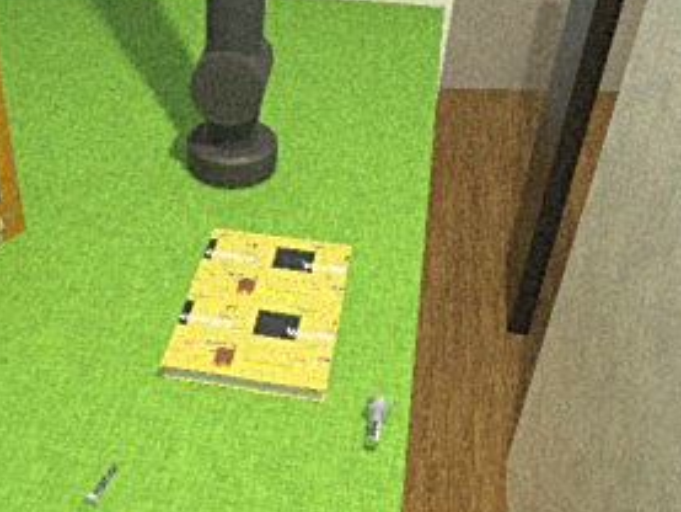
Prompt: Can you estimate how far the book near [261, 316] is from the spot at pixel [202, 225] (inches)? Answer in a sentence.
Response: It's about 6.1 in.

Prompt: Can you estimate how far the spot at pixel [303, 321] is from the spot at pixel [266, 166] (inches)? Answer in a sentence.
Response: It's about 8.8 in.

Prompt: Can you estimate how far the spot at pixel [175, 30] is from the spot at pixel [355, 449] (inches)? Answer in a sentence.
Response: It's about 28.9 in.

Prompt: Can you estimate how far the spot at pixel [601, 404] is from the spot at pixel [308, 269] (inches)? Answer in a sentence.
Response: It's about 23.0 in.

